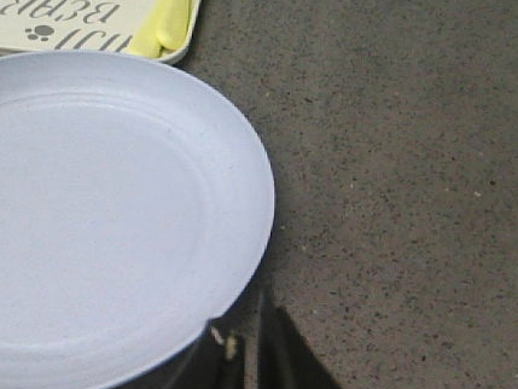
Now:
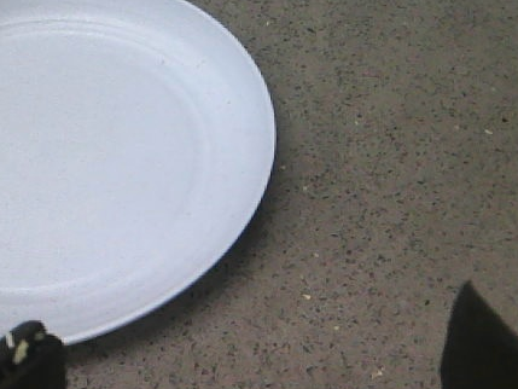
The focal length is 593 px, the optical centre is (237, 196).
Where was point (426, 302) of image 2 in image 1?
[422, 358]
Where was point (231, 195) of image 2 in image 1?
[233, 254]
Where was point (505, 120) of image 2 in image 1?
[493, 183]
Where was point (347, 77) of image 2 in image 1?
[342, 143]
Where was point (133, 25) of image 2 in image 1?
[142, 97]
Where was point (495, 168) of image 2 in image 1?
[485, 228]
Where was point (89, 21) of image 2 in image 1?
[101, 93]
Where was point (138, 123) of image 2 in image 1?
[145, 187]
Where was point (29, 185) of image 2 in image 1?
[41, 246]
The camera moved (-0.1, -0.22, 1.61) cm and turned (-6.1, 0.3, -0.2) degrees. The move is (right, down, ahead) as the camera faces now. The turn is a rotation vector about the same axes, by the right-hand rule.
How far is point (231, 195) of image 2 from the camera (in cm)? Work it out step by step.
Match in image 1: (233, 254)
Lens distortion: small
Without the rotation = (233, 254) rotated by (6.1, -0.3, 0.2) degrees = (230, 191)
Parallax in y = 191 - 195 = -4 px, too small to triangulate
Depth ~ 28.1 cm
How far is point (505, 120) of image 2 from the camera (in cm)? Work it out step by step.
Match in image 1: (493, 183)
Lens distortion: small
Without the rotation = (493, 183) rotated by (6.1, -0.3, 0.2) degrees = (491, 120)
Parallax in x = 491 - 505 = -14 px
Pixels from centre = 491 - 237 = 254 px
Depth = (focal length * move right - pixels from centre * move ahead) / parallax = (593 * (-0.1) - 254 * 1.61) / (-14) = (-59.3 - 408.94) / (-14) = -468.24 / (-14) = 33.4 cm
